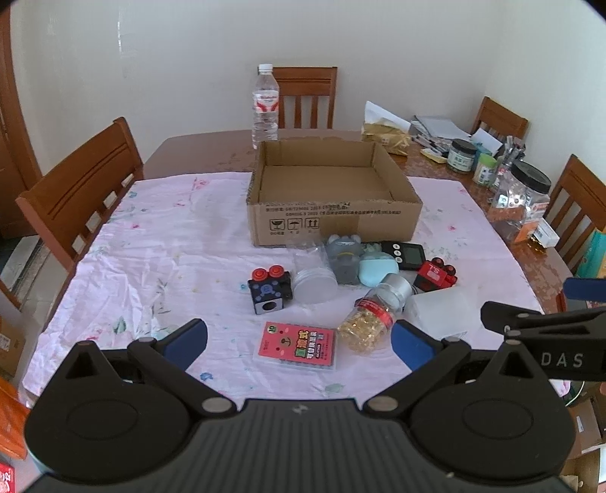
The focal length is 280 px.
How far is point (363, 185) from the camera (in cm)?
53.4
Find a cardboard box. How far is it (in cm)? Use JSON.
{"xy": [310, 185], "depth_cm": 52.0}
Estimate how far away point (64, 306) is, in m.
0.31
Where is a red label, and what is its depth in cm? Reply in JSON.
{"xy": [373, 307], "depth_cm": 28.3}
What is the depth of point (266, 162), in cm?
57.0
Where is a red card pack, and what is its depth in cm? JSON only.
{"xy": [291, 343], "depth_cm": 29.5}
